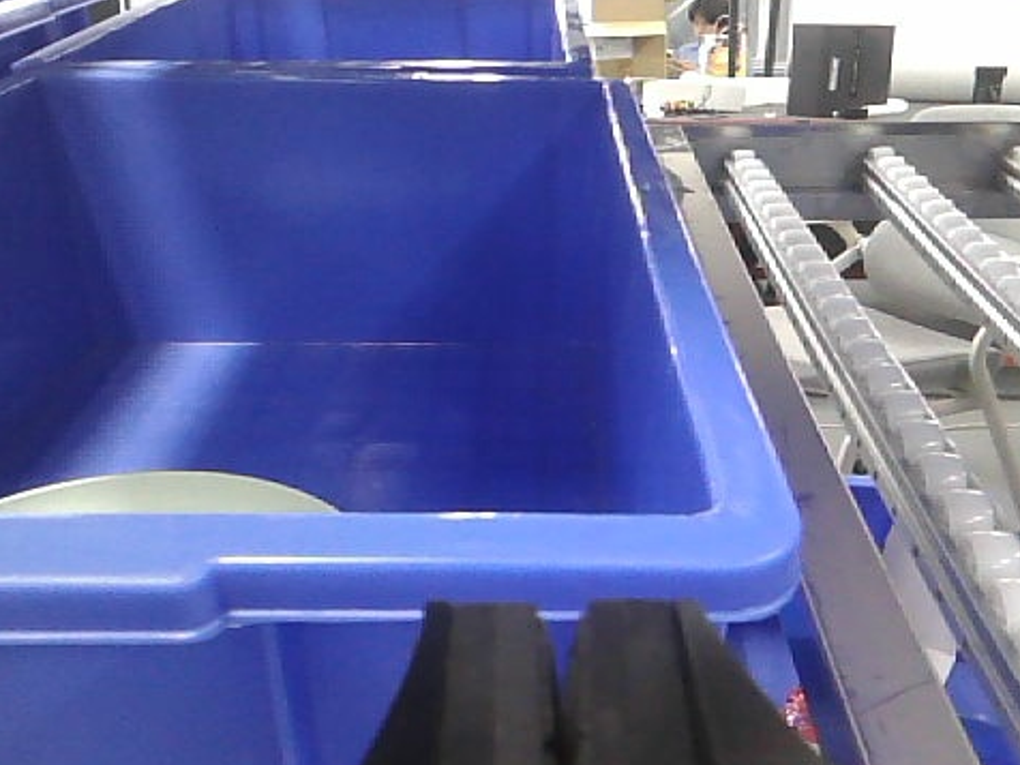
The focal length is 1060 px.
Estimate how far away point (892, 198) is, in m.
0.993
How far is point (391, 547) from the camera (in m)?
0.192
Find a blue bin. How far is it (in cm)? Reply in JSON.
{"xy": [502, 24], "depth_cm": 101.3}
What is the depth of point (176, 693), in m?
0.218
